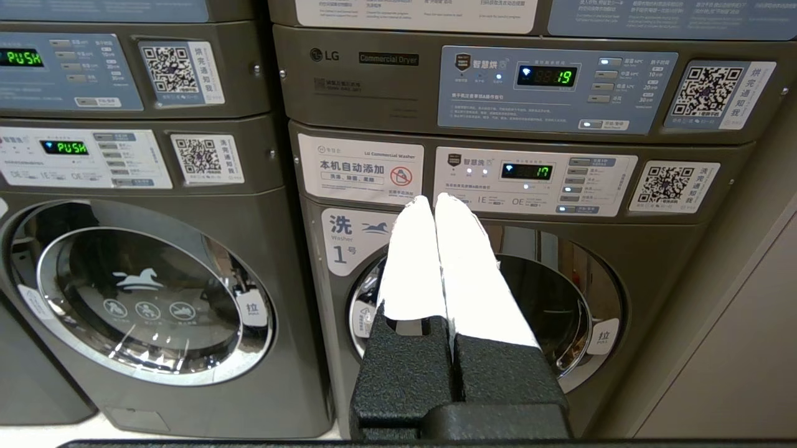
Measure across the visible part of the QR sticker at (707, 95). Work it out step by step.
Actual span ≈ 6.4 cm
Edges: (707, 116), (708, 66)
Apparent span = √((708 − 707)² + (116 − 66)²) = 50 px
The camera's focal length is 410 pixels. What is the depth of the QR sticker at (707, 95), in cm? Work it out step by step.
Depth = focal length × actual span / apparent span = 410 × 6.4 / 50 = 52.5 cm
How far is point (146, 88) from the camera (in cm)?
57.1
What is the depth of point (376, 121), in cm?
55.9
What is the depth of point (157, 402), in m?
1.069
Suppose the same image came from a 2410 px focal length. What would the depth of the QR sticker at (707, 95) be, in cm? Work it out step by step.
Depth = focal length × actual span / apparent span = 2410 × 6.4 / 50 = 308.5 cm
